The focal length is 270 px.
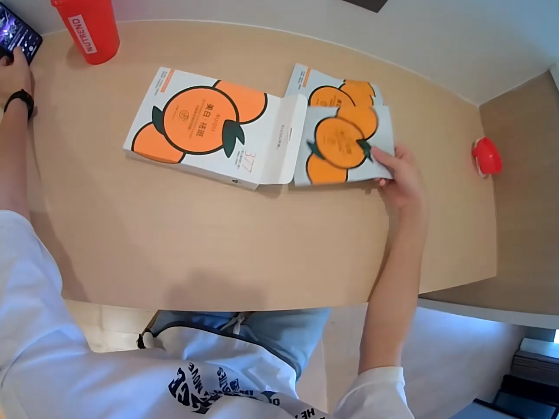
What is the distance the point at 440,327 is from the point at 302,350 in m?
1.575

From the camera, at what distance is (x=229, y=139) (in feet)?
1.154

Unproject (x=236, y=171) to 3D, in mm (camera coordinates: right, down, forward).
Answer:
(-56, -50, 349)

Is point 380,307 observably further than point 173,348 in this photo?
No

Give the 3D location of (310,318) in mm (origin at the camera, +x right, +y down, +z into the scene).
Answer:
(74, 253, 583)

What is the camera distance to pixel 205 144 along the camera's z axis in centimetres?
33.9

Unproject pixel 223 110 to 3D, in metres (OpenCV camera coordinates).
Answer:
(-0.078, -0.140, 0.354)

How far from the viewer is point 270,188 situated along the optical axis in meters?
0.390

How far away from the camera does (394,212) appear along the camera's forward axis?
425 millimetres

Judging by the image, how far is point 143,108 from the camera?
32.0cm

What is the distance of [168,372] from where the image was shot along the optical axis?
0.250 m

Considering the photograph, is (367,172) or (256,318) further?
(256,318)

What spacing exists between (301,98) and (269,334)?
0.477 m

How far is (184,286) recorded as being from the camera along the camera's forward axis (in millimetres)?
336

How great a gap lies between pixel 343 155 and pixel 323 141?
0.035 meters

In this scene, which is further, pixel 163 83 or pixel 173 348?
pixel 173 348

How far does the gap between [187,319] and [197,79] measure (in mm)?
459

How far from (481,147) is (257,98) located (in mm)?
596

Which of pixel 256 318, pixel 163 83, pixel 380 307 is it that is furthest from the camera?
pixel 256 318

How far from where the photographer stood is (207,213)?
1.159 ft

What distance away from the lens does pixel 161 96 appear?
1.080ft

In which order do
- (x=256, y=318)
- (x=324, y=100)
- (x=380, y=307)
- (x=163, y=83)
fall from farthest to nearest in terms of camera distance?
(x=256, y=318) > (x=324, y=100) > (x=380, y=307) > (x=163, y=83)

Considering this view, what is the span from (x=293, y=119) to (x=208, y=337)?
17.30 inches
